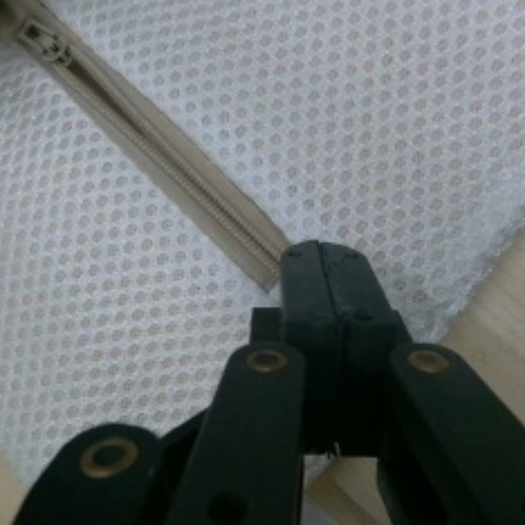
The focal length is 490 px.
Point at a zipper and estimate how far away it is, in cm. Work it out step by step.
Position in the image: (167, 155)
Edge pixels: (126, 150), (163, 113)
Span in pixels = sqrt((163 - 126)^2 + (150 - 113)^2) = 52 px
Real span: about 1.3 cm
Depth = focal length * real span / span in pixels = 490 * 1.3 / 52 = 12.2 cm
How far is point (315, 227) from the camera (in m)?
0.11
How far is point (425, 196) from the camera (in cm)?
10.9
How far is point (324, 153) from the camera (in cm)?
11.5
